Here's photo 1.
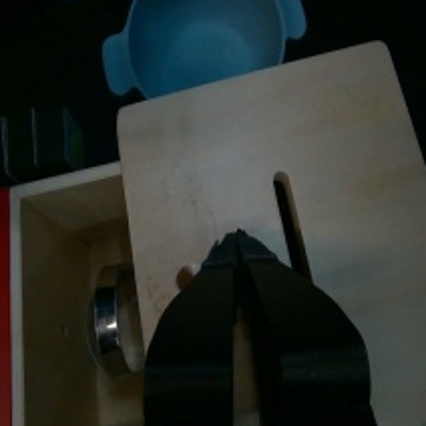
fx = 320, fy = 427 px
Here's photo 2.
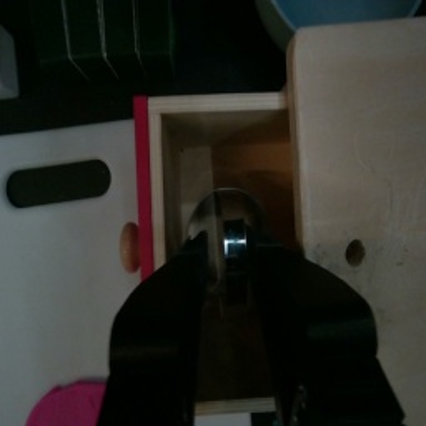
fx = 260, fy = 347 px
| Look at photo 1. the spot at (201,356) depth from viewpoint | 0.072 m |
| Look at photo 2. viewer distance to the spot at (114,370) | 0.071 m |
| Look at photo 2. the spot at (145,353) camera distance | 0.071 m |
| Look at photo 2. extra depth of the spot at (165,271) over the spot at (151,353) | 0.025 m |
